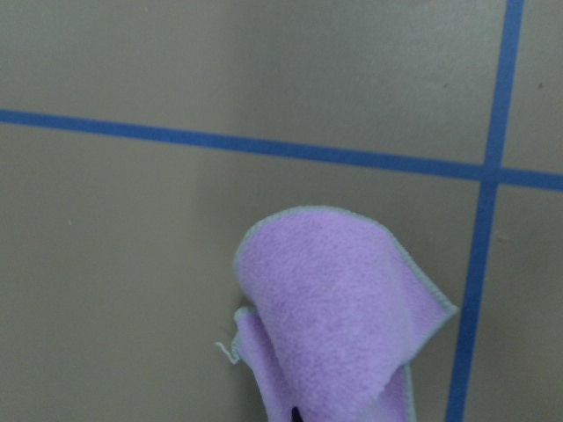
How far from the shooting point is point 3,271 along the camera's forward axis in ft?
0.975

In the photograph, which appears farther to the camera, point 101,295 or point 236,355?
point 101,295

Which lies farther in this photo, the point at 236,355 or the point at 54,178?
the point at 54,178

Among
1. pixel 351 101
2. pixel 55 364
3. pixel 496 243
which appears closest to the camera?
pixel 496 243

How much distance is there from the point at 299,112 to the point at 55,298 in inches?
8.46

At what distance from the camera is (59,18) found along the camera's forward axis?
30.4 cm

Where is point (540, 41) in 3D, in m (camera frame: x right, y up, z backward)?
(0.157, 0.102, -0.246)

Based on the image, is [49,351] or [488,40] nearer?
[488,40]

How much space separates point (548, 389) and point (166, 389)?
0.767 feet

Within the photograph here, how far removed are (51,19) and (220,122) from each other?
159 mm

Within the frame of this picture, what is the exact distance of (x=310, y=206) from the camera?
26.3 centimetres

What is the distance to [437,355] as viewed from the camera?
0.243 metres

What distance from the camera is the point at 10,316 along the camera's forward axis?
294 mm

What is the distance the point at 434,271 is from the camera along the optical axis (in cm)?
24.7

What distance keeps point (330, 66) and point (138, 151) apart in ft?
0.472

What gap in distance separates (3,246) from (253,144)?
20.1 centimetres

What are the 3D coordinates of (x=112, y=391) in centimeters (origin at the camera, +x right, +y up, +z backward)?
(-11.6, -12.4, -27.7)

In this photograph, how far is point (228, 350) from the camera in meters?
0.265

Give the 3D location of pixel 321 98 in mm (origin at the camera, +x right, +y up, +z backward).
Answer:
(25, 73, -266)

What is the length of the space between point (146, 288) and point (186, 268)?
0.031 meters

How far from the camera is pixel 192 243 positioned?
0.275m

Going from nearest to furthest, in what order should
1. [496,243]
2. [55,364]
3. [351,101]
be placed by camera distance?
[496,243], [351,101], [55,364]

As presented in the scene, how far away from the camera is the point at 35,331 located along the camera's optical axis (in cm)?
28.9
